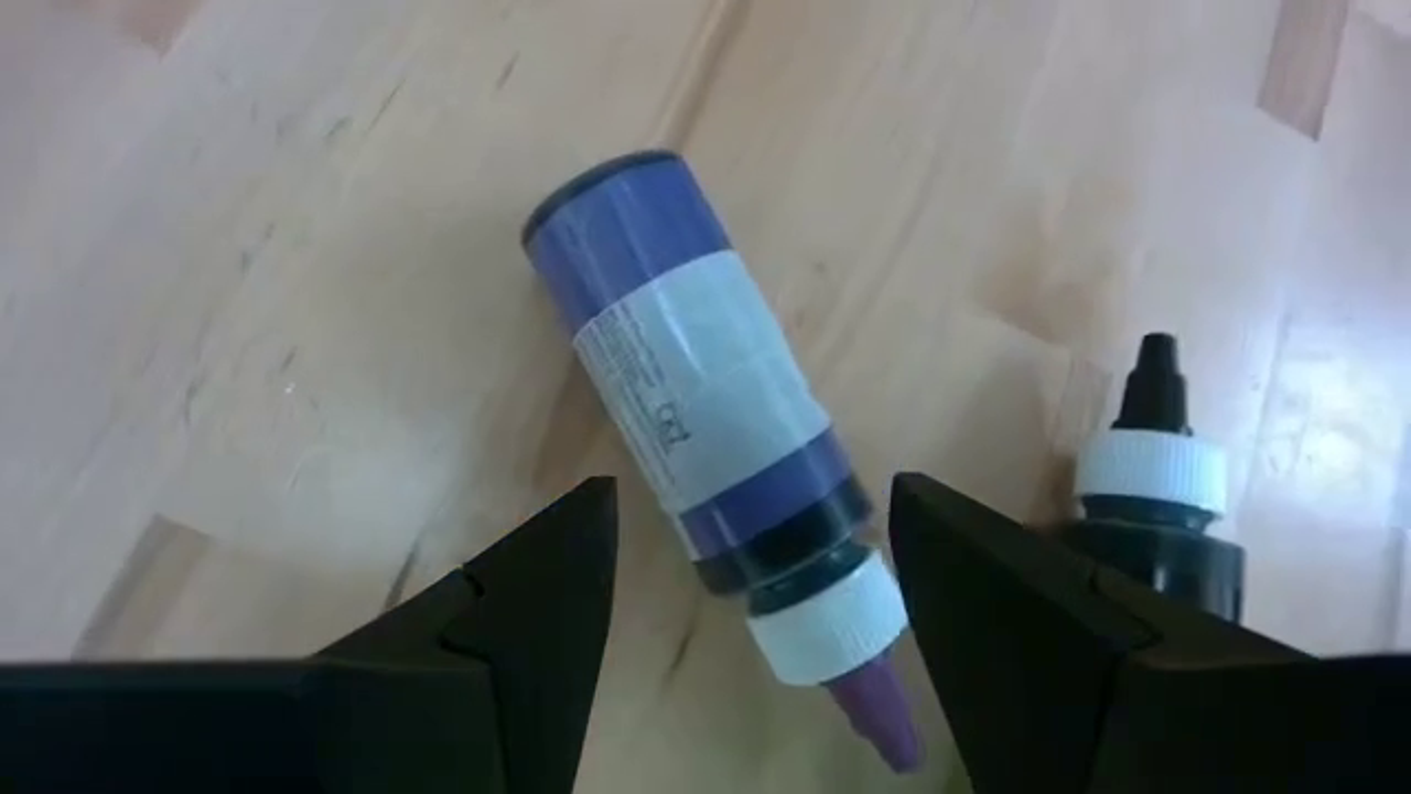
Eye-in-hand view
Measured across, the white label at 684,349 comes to 3.3cm.
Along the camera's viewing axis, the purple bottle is 12.0cm out.
